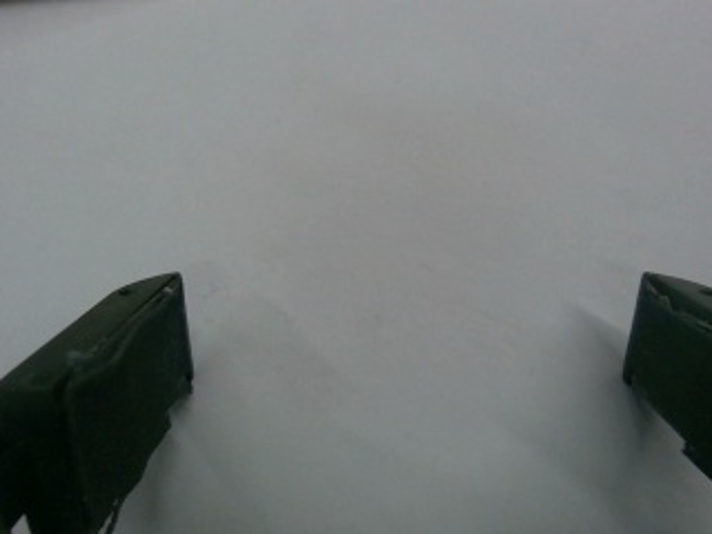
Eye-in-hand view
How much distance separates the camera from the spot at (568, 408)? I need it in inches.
3.8 inches.
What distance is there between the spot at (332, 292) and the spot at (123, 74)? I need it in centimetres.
9.5 centimetres.
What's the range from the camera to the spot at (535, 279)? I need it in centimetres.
10.9 centimetres.
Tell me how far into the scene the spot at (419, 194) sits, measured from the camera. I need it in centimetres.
12.1 centimetres.
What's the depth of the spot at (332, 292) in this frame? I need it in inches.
4.2 inches.
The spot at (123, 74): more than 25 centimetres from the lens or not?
No.
